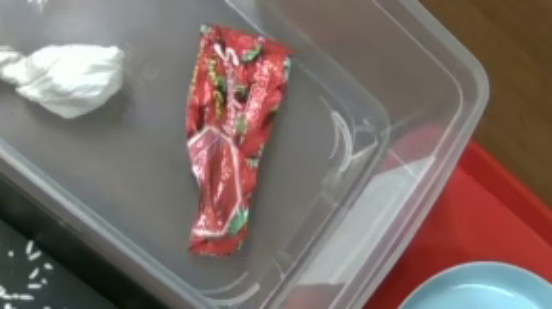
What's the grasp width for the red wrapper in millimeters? 43 mm
